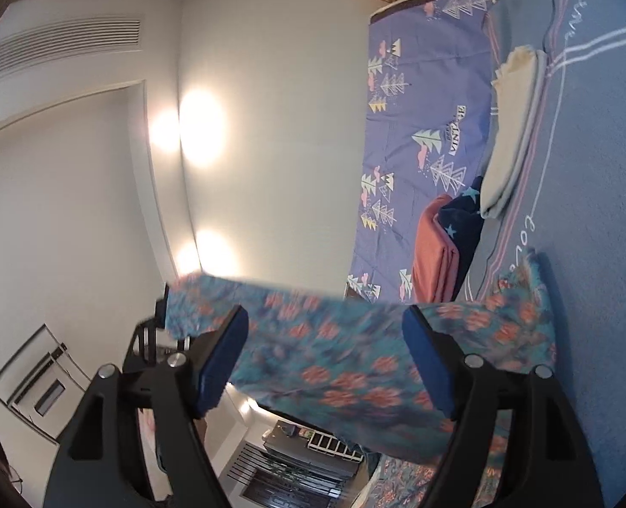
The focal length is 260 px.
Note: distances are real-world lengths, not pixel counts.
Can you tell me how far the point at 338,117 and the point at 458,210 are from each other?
1.006 metres

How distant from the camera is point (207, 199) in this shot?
1.861 m

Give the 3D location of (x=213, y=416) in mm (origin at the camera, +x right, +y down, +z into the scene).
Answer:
(-1626, 2652, 3434)

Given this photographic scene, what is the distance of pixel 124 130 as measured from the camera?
1414mm

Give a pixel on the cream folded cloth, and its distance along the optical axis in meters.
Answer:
[511,131], 0.214 meters

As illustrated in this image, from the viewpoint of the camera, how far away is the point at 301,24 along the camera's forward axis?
985 millimetres

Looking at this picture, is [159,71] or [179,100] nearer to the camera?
[159,71]

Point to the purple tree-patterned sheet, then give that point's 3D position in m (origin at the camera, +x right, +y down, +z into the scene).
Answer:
[409,139], at (0.360, -0.426, 0.867)

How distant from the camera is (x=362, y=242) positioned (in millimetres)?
1391

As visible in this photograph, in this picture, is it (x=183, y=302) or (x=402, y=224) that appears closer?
(x=183, y=302)

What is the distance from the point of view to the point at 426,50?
634mm

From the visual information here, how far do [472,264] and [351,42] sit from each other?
1.219 metres

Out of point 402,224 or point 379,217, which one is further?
point 379,217

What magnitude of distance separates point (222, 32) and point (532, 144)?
5.903ft

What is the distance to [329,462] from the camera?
3.251 m

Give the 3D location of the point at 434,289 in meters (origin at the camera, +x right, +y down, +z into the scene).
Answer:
(0.241, 0.073, 0.481)

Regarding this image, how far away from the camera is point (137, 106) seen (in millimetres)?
1304

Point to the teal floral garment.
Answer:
[345,352]

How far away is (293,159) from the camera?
1.426 metres

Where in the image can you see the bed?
[613,267]

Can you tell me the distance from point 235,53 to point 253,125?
19.92 inches
